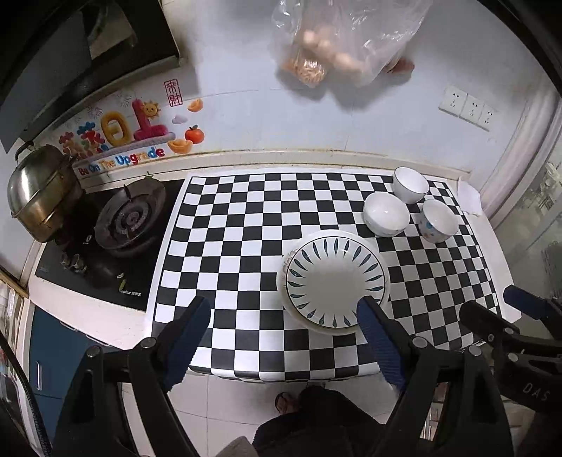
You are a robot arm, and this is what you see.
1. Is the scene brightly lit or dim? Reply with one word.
Bright
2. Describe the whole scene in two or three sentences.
A kitchen counter with a black and white checkered surface holds a plate with dark marks around its rim and three small bowls. A black stove and a metal pot are on the left, and plastic bags hang against the pale wall, which has colourful stickers on it. Black gripper parts reach in from the bottom and right, and a person's foot is visible on the tiled floor below.
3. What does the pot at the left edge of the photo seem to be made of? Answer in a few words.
Shiny metal
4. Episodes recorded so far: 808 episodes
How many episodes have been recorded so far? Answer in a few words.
808 episodes
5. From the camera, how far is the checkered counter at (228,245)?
Around 44.6 centimeters
